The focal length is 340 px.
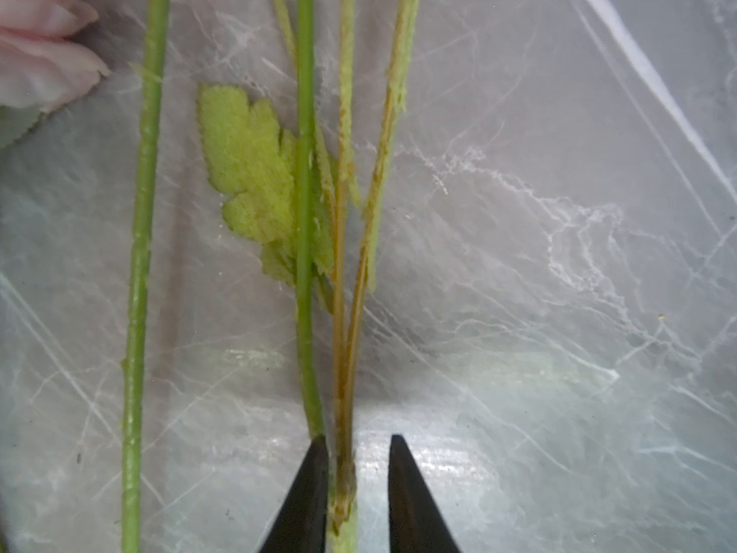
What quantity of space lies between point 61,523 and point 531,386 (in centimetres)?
17.9

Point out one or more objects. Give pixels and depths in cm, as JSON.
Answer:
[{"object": "fuzzy yellow-green stem", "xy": [344, 488], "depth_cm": 12.2}]

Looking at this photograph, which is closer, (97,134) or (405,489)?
(405,489)

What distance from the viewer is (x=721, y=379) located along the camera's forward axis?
124 millimetres

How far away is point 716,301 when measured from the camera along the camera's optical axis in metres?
0.120

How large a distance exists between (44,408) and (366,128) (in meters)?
0.147

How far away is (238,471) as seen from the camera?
124 mm

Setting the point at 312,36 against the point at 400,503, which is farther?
the point at 312,36

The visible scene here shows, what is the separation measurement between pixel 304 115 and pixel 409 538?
0.108 m

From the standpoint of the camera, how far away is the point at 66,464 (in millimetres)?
122

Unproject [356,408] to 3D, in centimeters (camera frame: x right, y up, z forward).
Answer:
(-0.5, -4.4, 12.2)

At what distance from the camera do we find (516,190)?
11.4 cm

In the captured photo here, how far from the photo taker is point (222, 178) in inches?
4.31

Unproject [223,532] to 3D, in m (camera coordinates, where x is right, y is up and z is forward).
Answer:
(-0.054, -0.089, 0.127)

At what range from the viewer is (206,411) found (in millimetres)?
120

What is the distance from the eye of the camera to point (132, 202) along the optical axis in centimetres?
11.0

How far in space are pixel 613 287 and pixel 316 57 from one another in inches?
4.88

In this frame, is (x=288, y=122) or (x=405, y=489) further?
(x=288, y=122)
